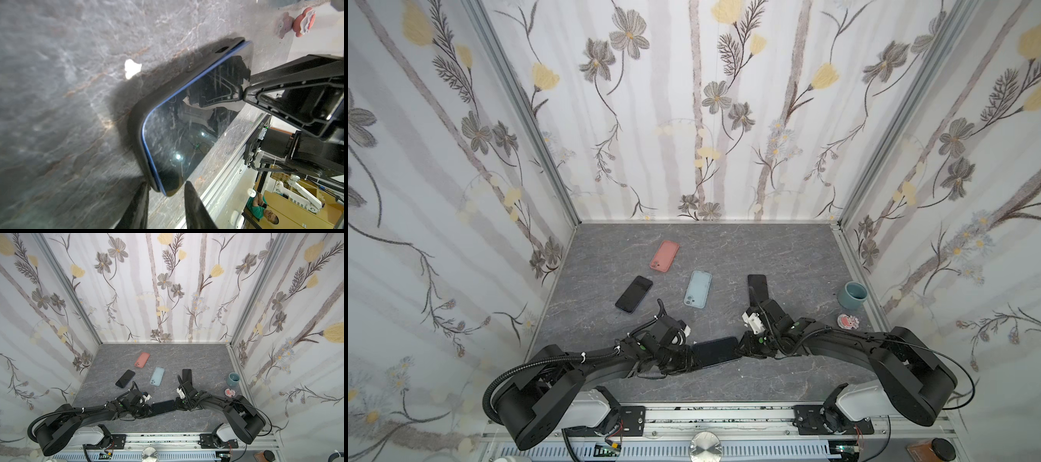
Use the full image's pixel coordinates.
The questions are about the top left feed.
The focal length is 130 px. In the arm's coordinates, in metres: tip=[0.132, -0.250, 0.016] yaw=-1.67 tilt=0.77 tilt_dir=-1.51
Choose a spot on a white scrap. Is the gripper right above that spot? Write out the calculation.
White scrap: at (133, 68)
Where the gripper would land: (163, 186)
Gap right in the image ≈ -0.012 m
Gap up in the image ≈ 0.078 m
Image right, in the arm's axes = (cos(yaw), sin(yaw)) = (cos(-1.67), sin(-1.67)) = (-0.099, -0.995)
Image up, in the arm's axes = (-sin(yaw), cos(yaw)) = (0.995, -0.099)
Move = gap right × image right + gap up × image up = -0.012 × (-0.099, -0.995) + 0.078 × (0.995, -0.099) = (0.079, 0.004) m
Goal = tip + move = (0.132, -0.250) + (0.079, 0.004) = (0.211, -0.246) m
Length of the move = √(0.079² + 0.004²) = 0.079 m
Lined up (within 0.02 m)? 0.079 ≥ 0.02, so no
